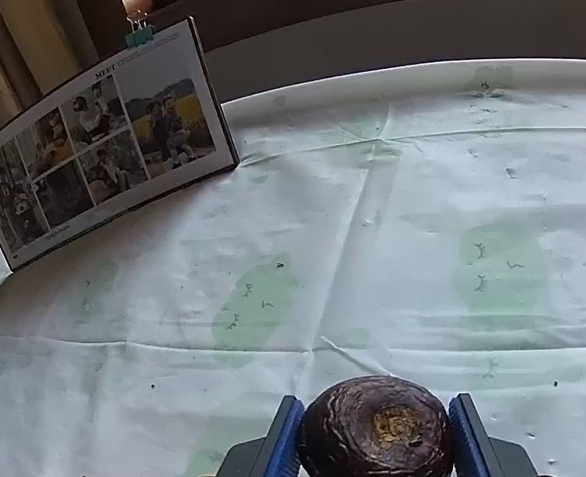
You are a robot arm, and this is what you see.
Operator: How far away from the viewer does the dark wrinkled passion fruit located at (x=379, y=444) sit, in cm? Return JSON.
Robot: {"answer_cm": 9.0}
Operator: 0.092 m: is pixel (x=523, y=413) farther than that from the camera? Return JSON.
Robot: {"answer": true}
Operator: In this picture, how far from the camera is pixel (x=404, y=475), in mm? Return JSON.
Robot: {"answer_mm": 85}
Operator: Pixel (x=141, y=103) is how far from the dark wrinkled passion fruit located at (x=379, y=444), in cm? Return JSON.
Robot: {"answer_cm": 35.5}
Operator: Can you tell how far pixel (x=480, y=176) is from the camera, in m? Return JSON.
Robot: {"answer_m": 0.243}
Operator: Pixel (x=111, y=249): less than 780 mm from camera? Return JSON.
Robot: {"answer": true}
